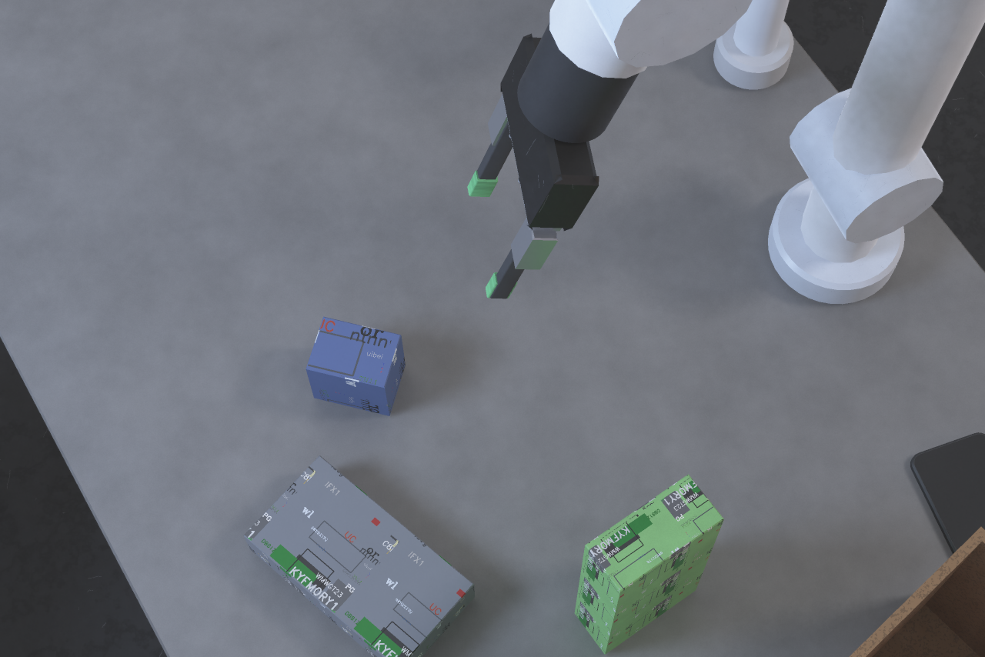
1. What is the distance between the camera and pixel [400, 631]? Round it.
1.2m.
2. Tell me how far into the scene the box located at [356, 366] sits, measured from the camera. Round it.
1.3m.
3. how far pixel [611, 616] from the box located at [356, 366]
Round it.
0.3m.
4. What's the depth to pixel [358, 440]? Round it.
1.3m.
5. how far away is pixel [493, 606] from the camera in this shot
Round it.
1.3m.
6. depth from camera for pixel [611, 616]
Round it.
1.2m.
7. Which of these two is further from the camera: pixel [810, 643], pixel [553, 67]?
Pixel [810, 643].
8. Give me the direct distance from pixel [41, 118] to pixel [553, 67]. Round it.
0.7m.
